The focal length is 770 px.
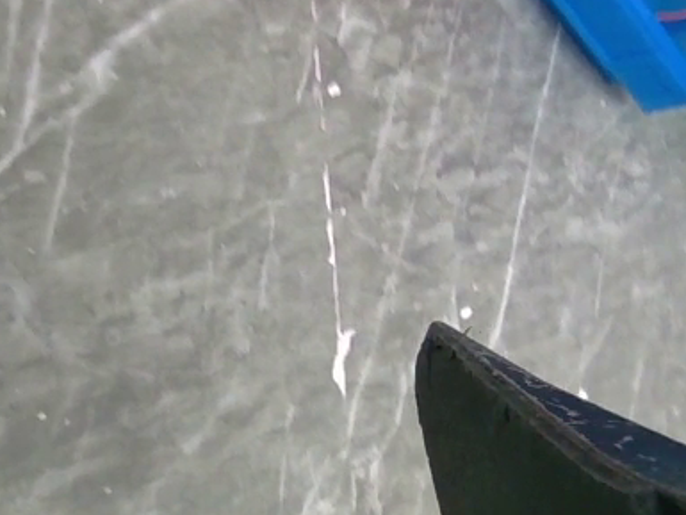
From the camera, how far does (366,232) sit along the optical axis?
40.0 cm

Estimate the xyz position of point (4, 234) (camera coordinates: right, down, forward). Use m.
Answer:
(-0.137, -0.009, 0.294)

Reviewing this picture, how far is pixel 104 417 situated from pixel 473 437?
0.776ft

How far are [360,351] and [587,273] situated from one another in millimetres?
173

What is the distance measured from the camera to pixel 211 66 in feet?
1.147

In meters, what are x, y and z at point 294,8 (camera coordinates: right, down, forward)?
(-0.025, -0.123, 0.377)

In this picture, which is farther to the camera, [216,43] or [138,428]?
[216,43]

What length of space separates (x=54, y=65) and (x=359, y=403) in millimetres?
219

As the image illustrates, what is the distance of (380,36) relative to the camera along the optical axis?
1.335 feet

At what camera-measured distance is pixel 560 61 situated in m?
0.485

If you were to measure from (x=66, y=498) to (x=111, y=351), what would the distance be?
0.063m

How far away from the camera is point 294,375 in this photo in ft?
1.228

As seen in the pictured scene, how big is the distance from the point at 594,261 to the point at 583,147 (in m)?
0.070

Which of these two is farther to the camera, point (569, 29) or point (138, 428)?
point (569, 29)

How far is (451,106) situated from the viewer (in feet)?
1.425

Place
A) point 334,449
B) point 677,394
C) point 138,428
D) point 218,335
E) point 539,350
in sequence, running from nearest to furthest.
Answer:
point 138,428, point 218,335, point 334,449, point 539,350, point 677,394

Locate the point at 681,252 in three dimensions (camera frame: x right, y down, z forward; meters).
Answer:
(0.220, -0.004, 0.549)

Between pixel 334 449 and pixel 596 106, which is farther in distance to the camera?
pixel 596 106

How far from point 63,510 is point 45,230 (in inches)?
4.60

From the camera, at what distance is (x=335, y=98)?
0.390 metres

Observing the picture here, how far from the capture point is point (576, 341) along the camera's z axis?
48.9 centimetres

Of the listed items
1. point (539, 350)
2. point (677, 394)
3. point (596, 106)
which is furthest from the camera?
point (677, 394)

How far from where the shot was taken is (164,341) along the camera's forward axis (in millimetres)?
335
